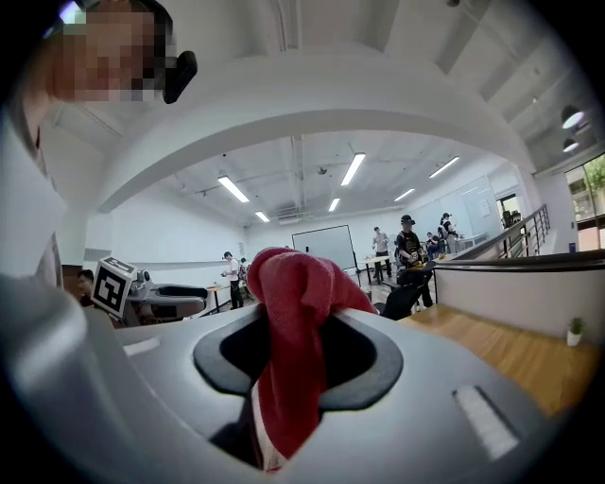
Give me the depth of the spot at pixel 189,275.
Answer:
Around 2.88 m
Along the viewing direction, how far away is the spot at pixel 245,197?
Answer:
Around 3.45 m
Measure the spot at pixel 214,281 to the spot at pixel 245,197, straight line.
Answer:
Around 2.67 m
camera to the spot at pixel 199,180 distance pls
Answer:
Around 2.96 m
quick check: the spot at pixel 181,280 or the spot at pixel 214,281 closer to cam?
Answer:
The spot at pixel 181,280
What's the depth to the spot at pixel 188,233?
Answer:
Around 3.08 m
